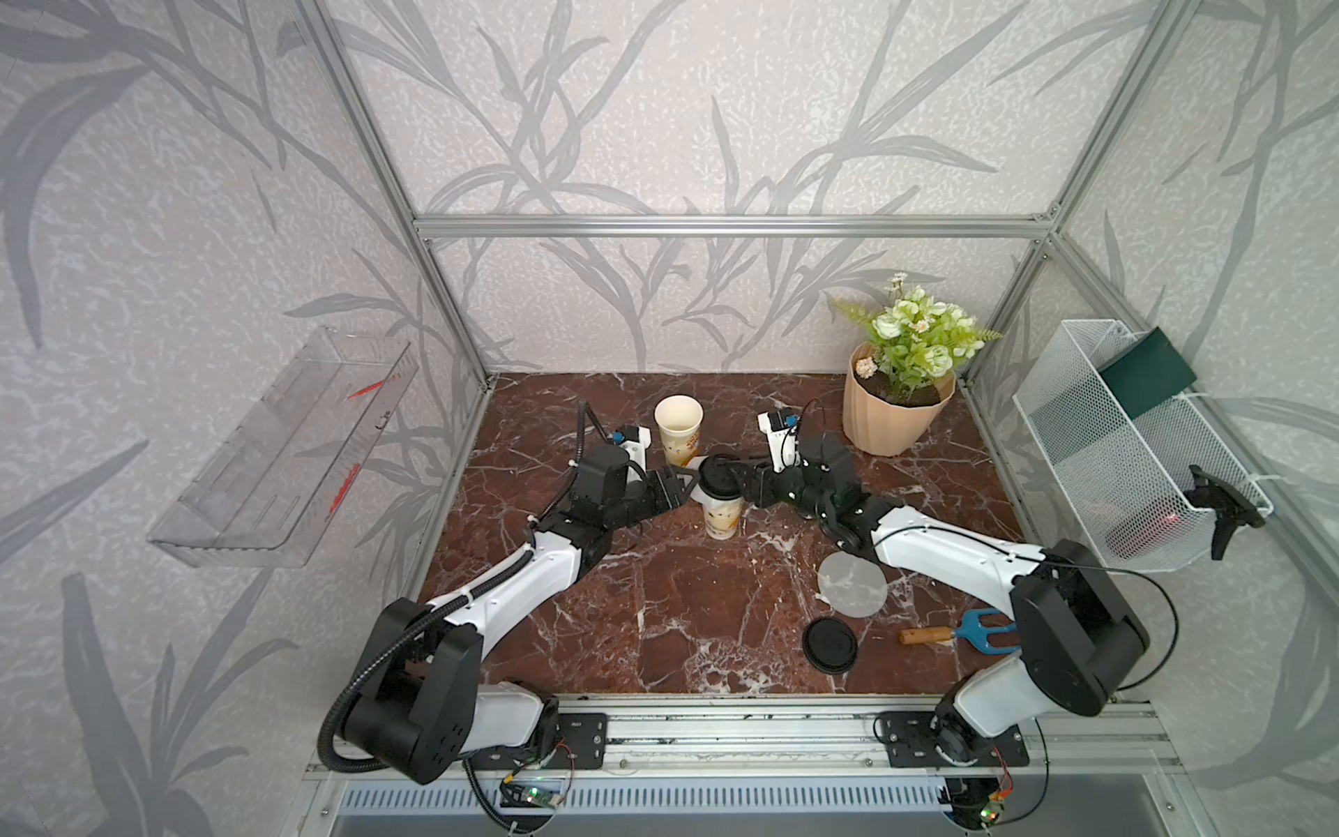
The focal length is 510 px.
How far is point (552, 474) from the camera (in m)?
1.053
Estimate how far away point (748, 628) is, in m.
0.860
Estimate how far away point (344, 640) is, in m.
0.811
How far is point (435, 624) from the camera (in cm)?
44.6
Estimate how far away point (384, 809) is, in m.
0.705
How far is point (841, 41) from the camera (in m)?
0.762
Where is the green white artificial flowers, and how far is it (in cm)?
(919, 339), 85.7 cm
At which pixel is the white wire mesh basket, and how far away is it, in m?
(1139, 468), 0.650 m
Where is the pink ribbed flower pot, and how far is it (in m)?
(879, 418), 0.972 m
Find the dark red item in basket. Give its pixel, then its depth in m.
(1128, 537), 0.671 m
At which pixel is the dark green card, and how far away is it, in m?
(1146, 374), 0.729 m
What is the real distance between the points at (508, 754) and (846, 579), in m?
0.587
